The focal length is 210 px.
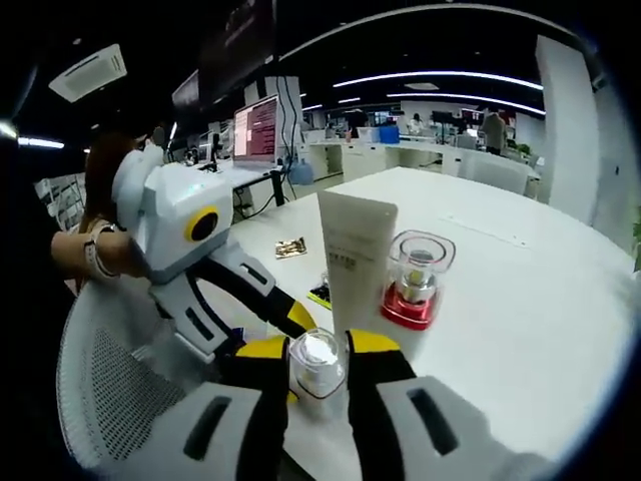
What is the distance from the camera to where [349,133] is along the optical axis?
306.3 centimetres

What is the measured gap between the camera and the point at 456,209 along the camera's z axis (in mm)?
530

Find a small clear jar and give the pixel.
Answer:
(315, 366)

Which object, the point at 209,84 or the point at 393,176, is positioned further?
the point at 393,176

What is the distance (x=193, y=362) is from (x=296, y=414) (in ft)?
0.50

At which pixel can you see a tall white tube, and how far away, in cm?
(355, 263), 14.0 cm

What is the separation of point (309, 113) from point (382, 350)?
6.03 metres

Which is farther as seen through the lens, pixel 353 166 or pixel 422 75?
pixel 422 75

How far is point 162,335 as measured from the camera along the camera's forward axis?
0.24 metres

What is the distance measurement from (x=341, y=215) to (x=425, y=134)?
5384 mm

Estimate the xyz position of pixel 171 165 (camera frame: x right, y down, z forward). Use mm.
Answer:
(-94, -47, 105)

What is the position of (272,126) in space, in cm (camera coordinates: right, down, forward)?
(-13.7, -33.8, 55.7)

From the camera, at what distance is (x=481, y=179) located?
86.4 cm

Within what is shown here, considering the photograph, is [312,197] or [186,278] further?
[312,197]

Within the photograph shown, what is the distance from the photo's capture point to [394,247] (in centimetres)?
11.4

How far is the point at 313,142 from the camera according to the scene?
3423 millimetres

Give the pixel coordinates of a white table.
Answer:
(521, 301)

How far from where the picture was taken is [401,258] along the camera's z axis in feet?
0.36

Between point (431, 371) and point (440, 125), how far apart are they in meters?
5.23

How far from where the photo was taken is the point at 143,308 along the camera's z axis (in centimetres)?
28.9
